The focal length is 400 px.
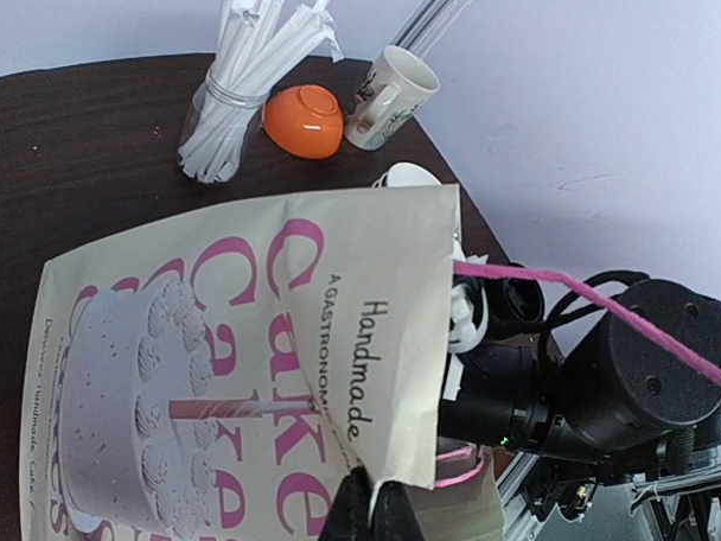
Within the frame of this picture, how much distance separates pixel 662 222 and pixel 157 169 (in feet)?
2.26

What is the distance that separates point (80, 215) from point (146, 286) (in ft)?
0.74

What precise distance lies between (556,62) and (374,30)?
0.33 meters

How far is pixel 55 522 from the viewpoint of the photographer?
0.480 ft

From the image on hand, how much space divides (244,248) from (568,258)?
2.028 ft

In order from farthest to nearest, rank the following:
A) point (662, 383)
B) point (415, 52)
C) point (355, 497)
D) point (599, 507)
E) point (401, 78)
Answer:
1. point (415, 52)
2. point (599, 507)
3. point (401, 78)
4. point (662, 383)
5. point (355, 497)

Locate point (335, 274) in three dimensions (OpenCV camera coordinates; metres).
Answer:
(-0.008, 0.001, 0.125)

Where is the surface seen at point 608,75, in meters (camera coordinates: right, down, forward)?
(0.382, -0.307, 0.486)

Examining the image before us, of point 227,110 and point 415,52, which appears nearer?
point 227,110

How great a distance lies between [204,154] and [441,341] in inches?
13.73

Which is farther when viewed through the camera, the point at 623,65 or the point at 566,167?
the point at 566,167

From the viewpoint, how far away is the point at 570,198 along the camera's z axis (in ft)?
1.95

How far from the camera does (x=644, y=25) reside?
416 mm

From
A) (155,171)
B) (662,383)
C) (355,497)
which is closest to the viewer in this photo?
(355,497)

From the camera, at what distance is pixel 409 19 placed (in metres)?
0.67

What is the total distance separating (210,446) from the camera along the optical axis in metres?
0.13

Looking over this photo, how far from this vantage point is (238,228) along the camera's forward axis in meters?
0.16

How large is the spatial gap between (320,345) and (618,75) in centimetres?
63.1

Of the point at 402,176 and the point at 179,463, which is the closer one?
the point at 179,463

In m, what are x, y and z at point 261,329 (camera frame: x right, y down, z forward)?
(-0.037, 0.021, 0.143)

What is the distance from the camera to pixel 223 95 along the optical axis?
1.023ft

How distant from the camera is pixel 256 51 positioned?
290 mm

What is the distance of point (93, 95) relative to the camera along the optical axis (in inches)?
14.59
